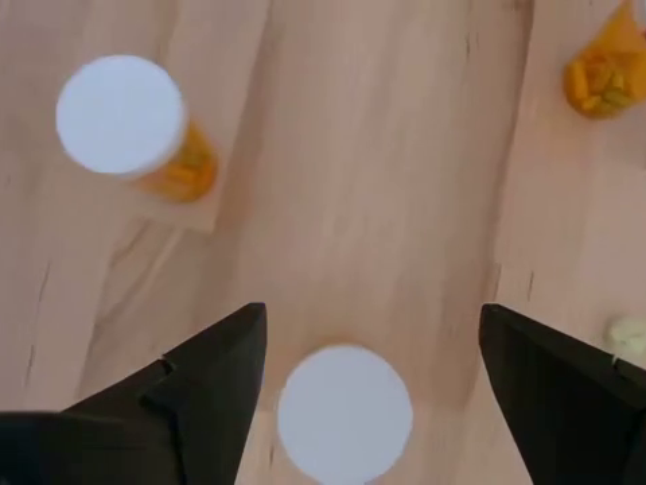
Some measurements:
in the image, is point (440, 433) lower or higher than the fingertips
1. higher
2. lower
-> 2
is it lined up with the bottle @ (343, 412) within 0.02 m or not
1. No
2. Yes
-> 1
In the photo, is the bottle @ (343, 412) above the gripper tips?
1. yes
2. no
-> 2
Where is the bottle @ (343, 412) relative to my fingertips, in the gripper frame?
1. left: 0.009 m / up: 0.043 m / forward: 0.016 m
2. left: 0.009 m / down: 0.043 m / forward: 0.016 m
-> 2
